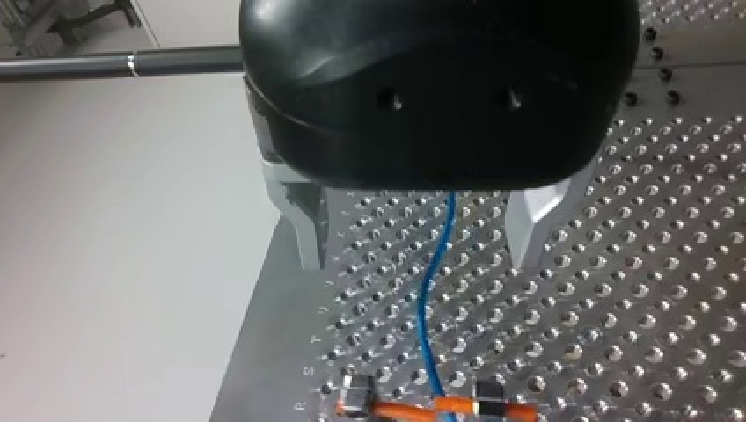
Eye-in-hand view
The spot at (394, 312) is 0.0 centimeters above the tabletop.
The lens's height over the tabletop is 26.9 centimeters.
